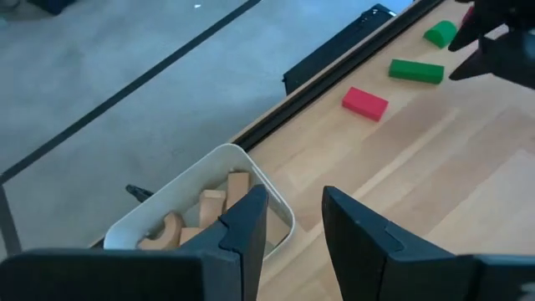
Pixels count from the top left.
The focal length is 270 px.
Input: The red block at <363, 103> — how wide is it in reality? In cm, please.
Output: 3.4 cm
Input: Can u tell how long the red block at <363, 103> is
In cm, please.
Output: 6.0 cm
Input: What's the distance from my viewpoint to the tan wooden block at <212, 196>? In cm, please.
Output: 36.3 cm
